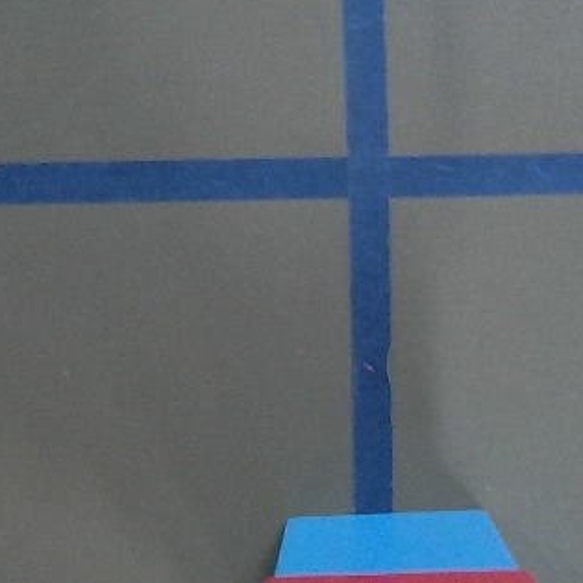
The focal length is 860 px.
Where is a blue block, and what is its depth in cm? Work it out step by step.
Pixel: (461, 539)
Edges: (281, 547), (503, 540)
Apparent size = √((503 - 281)² + (547 - 540)²) = 222 px
True size ≈ 4.9 cm
Distance from the camera = focal length × true size / apparent size = 860 × 4.9 / 222 = 19.0 cm
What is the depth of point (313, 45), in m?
0.21
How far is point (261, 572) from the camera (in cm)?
21.8
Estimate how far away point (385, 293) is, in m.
0.21
